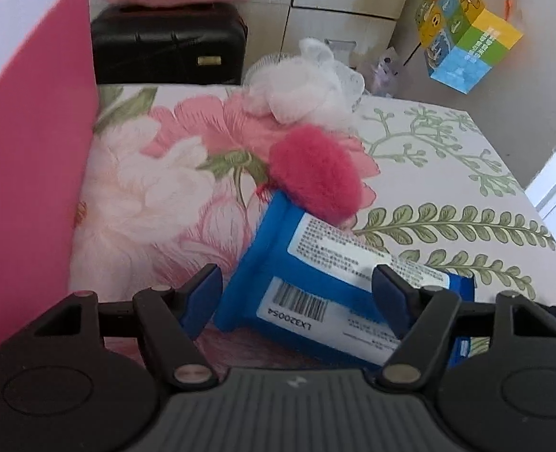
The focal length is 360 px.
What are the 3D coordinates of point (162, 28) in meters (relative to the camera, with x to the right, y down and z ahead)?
(-0.232, -0.376, 0.590)

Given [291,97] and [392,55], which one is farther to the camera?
[392,55]

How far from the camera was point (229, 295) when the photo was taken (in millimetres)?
155

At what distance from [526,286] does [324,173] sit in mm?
173

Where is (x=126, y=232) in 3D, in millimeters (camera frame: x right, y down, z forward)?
(-83, 5, 183)

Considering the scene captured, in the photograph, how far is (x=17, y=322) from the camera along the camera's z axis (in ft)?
0.303

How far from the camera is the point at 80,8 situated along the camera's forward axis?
15.0 centimetres

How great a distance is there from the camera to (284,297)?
158 mm

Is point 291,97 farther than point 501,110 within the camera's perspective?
No

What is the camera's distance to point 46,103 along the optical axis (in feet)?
0.404

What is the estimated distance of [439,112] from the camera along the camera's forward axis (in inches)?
13.02

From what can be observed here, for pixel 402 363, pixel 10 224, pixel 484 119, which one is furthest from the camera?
pixel 484 119

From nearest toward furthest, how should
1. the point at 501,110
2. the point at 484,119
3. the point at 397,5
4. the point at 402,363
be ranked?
1. the point at 402,363
2. the point at 501,110
3. the point at 484,119
4. the point at 397,5

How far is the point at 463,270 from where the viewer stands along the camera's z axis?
20.8 centimetres

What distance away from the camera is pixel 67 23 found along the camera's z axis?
135 mm

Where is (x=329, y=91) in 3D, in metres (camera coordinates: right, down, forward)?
(0.036, -0.094, 0.234)

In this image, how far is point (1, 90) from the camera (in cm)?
8.1

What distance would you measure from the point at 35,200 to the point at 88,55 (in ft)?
0.397

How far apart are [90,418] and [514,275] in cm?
26.1

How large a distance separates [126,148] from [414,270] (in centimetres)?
19.3

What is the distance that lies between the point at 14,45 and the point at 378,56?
1.014 metres

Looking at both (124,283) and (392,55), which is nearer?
(124,283)

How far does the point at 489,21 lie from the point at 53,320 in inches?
27.51
